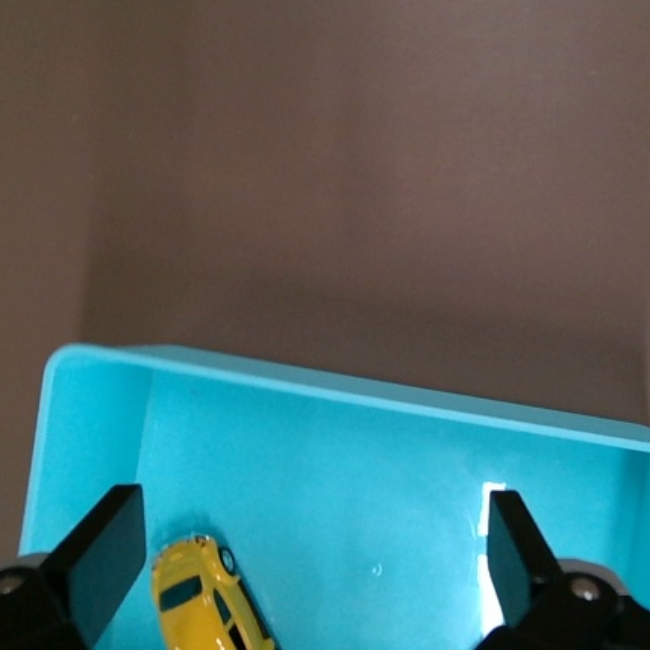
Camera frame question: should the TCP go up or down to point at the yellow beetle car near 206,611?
down
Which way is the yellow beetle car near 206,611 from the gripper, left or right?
left
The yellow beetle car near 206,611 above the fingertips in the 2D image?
no
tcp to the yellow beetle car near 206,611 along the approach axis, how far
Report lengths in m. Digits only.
0.140
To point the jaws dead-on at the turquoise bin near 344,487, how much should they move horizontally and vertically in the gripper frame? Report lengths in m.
right: 0.004; down: 0.078
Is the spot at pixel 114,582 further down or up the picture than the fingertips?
down
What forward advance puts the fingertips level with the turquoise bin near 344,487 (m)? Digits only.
0.175
